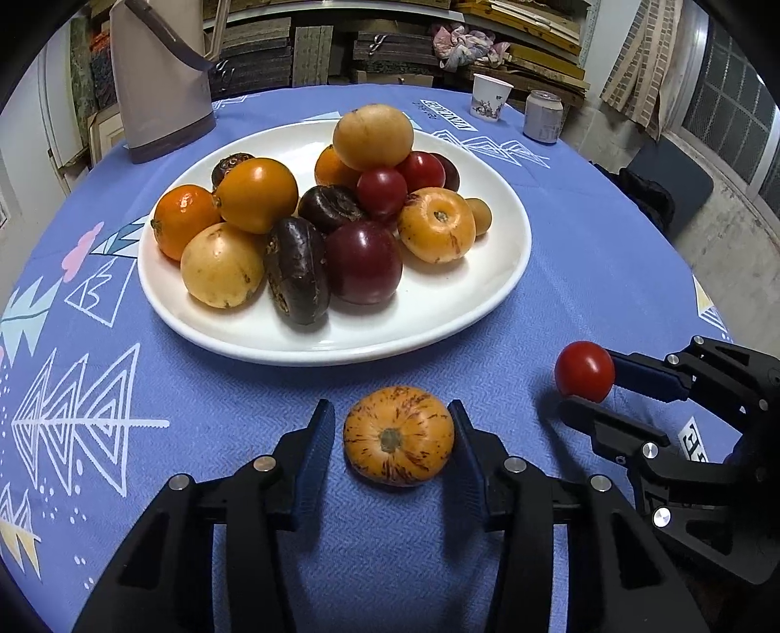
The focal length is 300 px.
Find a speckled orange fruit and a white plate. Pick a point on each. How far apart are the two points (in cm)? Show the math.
Speckled orange fruit: pixel (399, 431), depth ≈ 9.6 cm
White plate: pixel (437, 302), depth ≈ 15.7 cm
Gap in the image plane ≈ 5.3 cm
Depth gap = 15.7 - 9.6 = 6.1 cm
Distance = sqrt(gap in the image plane^2 + depth gap^2) = sqrt(5.3^2 + 6.1^2) = 8.1 cm
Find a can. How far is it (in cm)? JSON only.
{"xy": [542, 126], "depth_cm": 36.6}
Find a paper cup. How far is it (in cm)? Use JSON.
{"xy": [488, 93], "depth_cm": 37.0}
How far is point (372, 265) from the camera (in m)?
0.13
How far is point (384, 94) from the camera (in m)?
0.44
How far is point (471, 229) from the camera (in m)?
0.16
